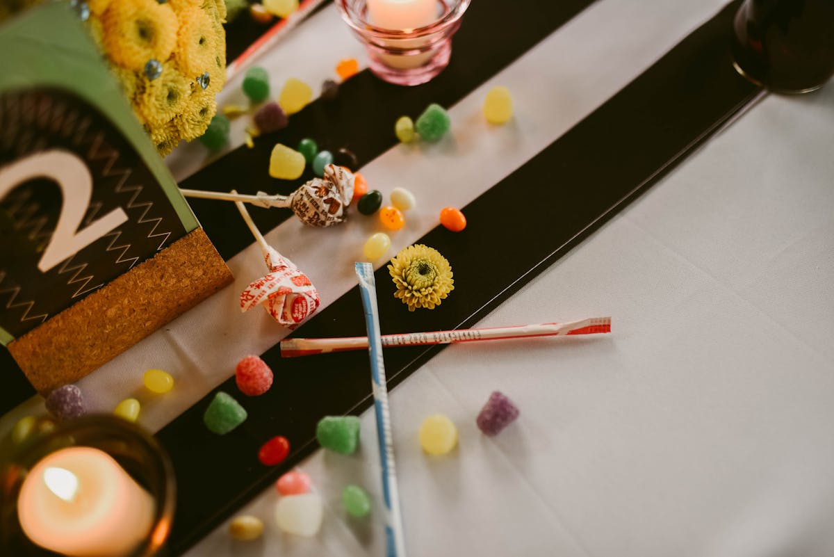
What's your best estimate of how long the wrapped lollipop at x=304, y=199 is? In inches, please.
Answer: It's about 3.2 in long.
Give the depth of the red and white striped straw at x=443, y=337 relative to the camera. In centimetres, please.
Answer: Somewhere near 38.6 cm.
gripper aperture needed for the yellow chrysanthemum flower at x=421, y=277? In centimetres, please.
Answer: 3.0 cm, roughly.
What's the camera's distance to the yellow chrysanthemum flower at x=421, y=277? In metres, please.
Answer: I'd estimate 0.396 m.
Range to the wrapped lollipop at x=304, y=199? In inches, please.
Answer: That's 16.3 in.
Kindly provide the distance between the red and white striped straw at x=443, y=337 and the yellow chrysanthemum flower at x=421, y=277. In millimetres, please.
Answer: Around 30 mm.
